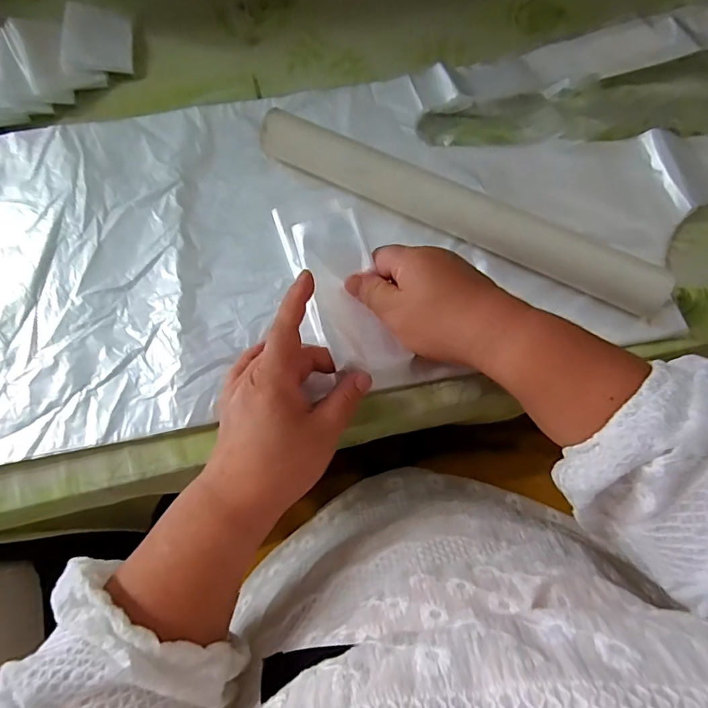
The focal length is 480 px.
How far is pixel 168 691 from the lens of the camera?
0.781 ft

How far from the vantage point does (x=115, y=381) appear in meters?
0.379

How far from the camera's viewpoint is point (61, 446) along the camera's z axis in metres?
0.363

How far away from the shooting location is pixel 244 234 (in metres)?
0.420

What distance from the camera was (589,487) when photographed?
269 mm

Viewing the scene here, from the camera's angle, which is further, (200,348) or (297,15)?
(297,15)

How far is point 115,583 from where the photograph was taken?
26.9 centimetres

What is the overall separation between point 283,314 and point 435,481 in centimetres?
21.7

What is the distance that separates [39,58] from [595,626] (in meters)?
0.630

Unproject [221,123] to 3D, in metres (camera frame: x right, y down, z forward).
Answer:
(-0.127, -0.220, 0.455)

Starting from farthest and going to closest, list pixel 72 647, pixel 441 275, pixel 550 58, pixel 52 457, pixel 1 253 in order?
pixel 550 58, pixel 1 253, pixel 52 457, pixel 441 275, pixel 72 647

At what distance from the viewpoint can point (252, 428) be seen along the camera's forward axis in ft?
0.966

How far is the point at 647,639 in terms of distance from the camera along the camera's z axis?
19.2 cm

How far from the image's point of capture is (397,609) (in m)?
0.258

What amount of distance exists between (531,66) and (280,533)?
51.6 cm

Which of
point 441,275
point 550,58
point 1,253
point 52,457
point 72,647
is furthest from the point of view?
point 550,58

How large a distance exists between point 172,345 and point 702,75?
0.565 m

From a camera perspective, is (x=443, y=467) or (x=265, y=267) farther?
(x=443, y=467)

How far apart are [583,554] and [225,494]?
0.815ft

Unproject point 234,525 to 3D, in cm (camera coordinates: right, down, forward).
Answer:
(-7.1, 10.2, 28.3)

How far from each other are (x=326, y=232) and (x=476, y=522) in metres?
0.238

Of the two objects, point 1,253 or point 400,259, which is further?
point 1,253

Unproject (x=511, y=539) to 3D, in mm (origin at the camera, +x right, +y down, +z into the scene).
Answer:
(109, 128, 330)
